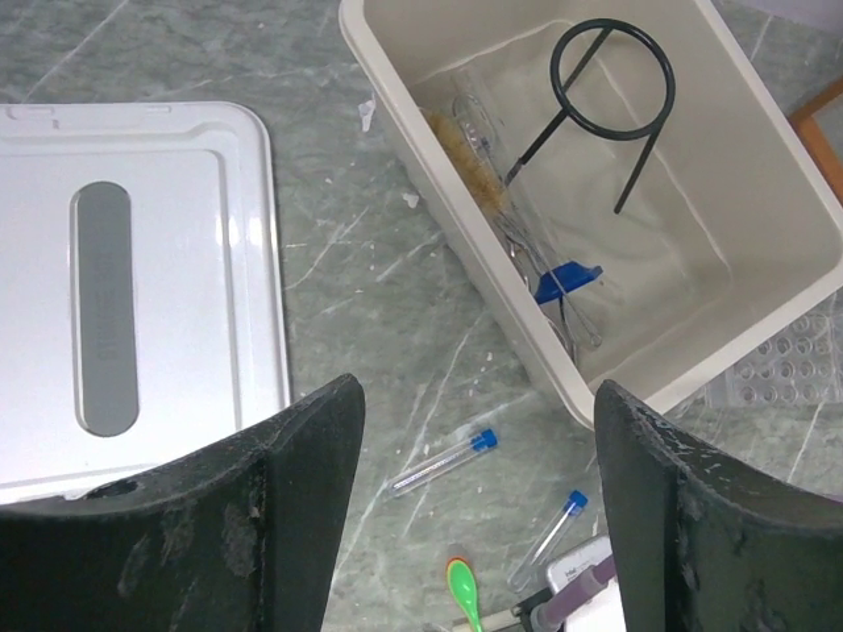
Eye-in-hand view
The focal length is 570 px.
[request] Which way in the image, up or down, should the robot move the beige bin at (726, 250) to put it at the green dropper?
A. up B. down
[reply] B
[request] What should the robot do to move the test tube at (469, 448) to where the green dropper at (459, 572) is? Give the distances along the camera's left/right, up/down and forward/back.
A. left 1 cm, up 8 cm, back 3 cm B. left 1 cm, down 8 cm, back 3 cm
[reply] B
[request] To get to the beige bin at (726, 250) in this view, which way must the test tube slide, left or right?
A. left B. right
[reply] B
